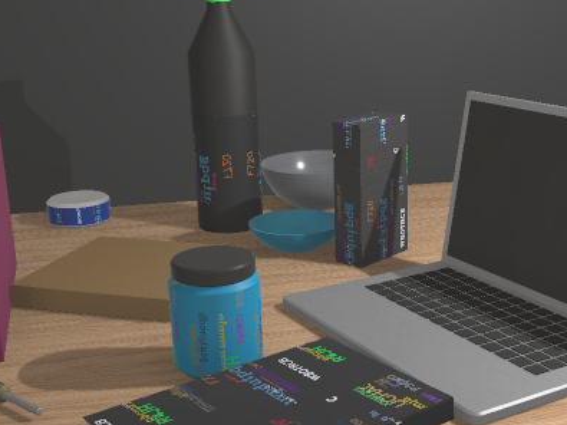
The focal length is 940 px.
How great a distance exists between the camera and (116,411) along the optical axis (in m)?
0.718

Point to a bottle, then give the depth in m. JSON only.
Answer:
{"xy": [224, 119], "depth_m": 1.206}

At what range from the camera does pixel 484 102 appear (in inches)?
39.52

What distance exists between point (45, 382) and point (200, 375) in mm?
137

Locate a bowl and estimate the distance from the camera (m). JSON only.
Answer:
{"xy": [302, 185], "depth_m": 1.297}

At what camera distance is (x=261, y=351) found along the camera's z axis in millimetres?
827

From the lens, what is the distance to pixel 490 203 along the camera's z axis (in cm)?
99.3

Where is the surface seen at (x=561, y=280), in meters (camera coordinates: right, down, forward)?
(0.272, 0.066, 0.899)

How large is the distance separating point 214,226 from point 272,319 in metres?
0.329

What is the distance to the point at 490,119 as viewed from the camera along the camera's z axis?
3.265 ft

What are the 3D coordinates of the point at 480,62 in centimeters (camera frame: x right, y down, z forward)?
(34.2, -26.1, 162.2)

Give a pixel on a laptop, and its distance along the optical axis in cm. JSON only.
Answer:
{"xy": [534, 260], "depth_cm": 93.2}

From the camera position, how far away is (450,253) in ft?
3.447

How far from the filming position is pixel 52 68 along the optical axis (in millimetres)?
1509

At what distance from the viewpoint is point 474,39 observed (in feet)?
5.281
